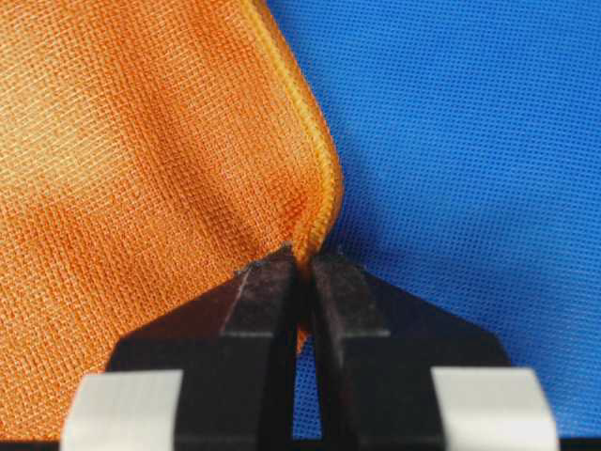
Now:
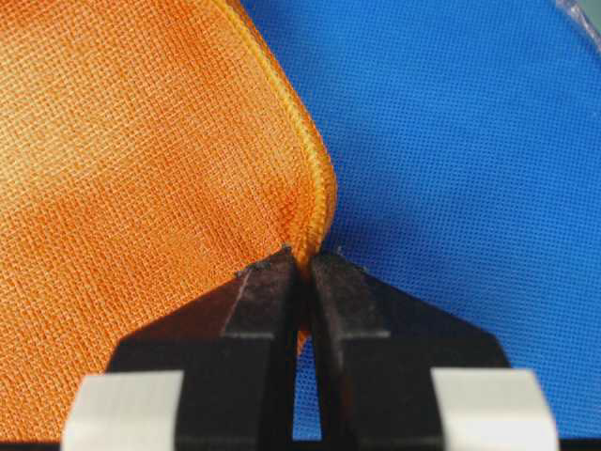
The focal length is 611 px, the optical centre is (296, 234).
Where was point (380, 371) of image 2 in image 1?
on the gripper
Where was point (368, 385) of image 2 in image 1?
on the gripper
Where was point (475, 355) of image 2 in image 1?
on the gripper
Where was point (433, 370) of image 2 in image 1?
on the gripper
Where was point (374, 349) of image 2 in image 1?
on the gripper
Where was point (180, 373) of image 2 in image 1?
on the gripper
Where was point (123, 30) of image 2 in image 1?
out of view
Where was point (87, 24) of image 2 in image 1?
out of view
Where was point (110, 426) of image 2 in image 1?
on the gripper
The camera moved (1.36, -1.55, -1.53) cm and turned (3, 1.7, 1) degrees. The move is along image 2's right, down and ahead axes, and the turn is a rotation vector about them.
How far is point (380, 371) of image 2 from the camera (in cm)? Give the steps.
Match in image 1: it moves with the camera, so can't triangulate
Depth ≈ 8.4 cm
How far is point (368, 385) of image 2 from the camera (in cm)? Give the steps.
Match in image 1: it moves with the camera, so can't triangulate
Depth ≈ 8.1 cm
